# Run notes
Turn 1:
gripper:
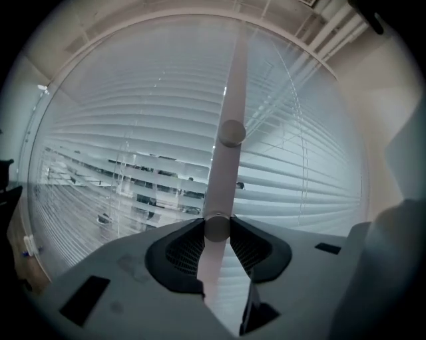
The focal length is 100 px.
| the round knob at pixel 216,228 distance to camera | 9.5 cm |
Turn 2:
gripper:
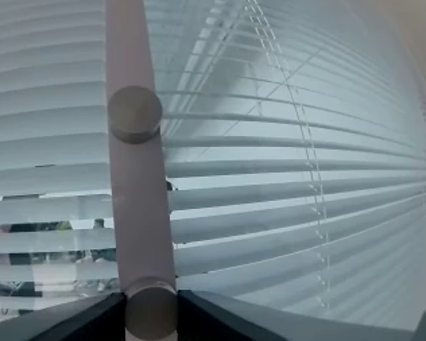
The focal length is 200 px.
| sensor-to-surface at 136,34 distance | 13.5 cm |
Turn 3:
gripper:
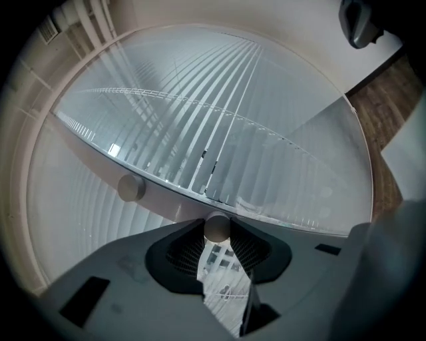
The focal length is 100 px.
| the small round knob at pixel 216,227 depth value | 9.2 cm |
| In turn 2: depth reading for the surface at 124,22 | 13.2 cm |
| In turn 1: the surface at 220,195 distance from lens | 10.8 cm |
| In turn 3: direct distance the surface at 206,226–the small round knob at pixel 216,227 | 1.0 cm |
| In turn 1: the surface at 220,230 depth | 9.5 cm |
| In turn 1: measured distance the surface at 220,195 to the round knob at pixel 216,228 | 3.5 cm |
